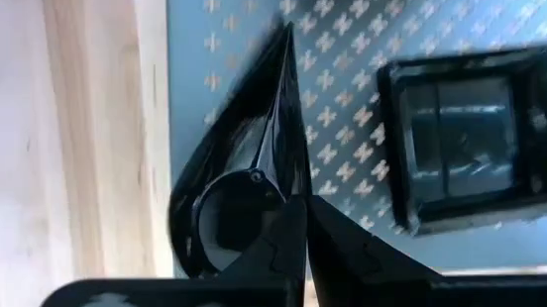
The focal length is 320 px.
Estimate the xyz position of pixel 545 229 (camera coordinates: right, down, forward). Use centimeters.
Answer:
(12.8, 3.6, 14.6)

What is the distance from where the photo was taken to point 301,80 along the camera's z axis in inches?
5.52

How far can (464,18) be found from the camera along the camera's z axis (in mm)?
144

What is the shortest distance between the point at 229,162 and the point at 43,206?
24.5 centimetres

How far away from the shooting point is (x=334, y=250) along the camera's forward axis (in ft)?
0.243

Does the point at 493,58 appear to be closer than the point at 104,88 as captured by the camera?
Yes

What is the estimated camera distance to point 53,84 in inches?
11.14

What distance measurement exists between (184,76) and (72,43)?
0.686 ft

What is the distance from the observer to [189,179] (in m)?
0.133

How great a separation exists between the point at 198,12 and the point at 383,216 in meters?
0.119

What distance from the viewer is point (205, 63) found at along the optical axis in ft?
0.453

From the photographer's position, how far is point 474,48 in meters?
0.144

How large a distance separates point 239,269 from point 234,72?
0.096 metres

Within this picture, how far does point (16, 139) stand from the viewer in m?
0.282

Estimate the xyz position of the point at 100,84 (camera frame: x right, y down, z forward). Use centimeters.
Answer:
(-15.1, -6.0, 28.5)

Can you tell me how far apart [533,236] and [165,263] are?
0.268 m

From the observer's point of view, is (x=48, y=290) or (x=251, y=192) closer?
(x=251, y=192)

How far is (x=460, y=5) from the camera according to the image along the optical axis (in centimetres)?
14.4

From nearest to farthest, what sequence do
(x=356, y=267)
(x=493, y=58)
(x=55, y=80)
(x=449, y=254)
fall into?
(x=356, y=267) → (x=493, y=58) → (x=449, y=254) → (x=55, y=80)

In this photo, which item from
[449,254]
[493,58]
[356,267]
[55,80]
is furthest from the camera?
[55,80]

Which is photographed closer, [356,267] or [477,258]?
[356,267]

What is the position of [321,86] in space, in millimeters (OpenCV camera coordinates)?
(21, -29, 141)

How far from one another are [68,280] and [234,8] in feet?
0.925
